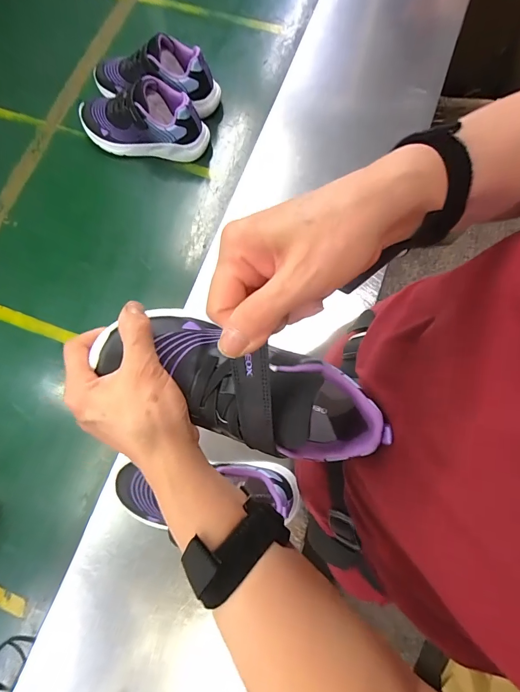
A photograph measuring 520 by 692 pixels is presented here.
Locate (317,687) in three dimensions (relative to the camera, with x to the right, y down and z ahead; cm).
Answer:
(3.0, 17.6, 18.3)

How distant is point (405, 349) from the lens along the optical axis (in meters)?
0.274

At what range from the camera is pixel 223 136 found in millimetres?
646

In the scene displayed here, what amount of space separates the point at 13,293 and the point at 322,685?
2.136ft

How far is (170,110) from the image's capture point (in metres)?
0.609

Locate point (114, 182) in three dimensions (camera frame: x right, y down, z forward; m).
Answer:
(-0.261, -0.293, 0.638)

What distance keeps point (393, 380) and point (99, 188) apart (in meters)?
0.618

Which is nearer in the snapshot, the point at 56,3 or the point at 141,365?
the point at 141,365

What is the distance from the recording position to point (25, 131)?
0.658m

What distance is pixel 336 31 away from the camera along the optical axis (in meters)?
0.877

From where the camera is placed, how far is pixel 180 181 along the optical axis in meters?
0.636

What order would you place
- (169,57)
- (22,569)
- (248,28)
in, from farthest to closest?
(248,28), (169,57), (22,569)

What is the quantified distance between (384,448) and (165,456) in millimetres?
150

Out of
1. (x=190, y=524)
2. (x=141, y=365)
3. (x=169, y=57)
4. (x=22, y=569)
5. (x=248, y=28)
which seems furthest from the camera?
(x=248, y=28)

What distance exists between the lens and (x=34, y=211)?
0.633 m

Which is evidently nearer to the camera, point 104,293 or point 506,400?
point 506,400

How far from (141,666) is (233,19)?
108.8cm

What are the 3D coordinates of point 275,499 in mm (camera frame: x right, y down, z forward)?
(17, 161, 374)

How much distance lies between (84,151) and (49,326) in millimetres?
326

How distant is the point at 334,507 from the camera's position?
0.344m

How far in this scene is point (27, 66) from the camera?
0.786 metres

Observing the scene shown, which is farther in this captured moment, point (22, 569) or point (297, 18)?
point (297, 18)

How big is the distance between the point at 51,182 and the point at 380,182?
2.190ft
